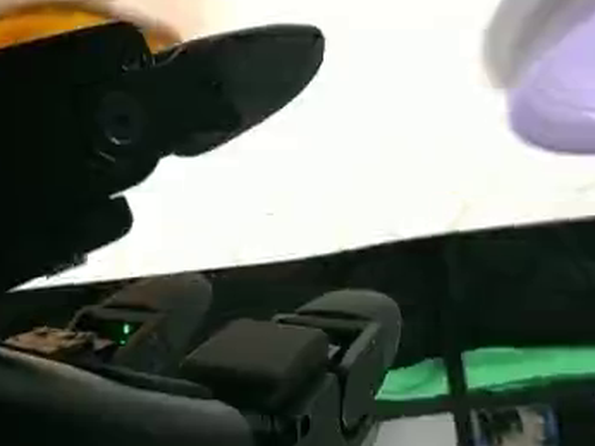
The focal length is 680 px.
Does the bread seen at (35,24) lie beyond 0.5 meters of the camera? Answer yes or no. No
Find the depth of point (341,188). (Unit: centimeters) It's roughly 43.4 centimeters from the lens.
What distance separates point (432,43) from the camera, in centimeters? Roughly 28.0 centimeters.
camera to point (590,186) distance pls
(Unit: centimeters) 49.1 centimeters, roughly.
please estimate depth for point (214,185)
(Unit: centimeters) It's about 40.6 centimeters away.
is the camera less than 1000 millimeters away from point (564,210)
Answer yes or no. Yes
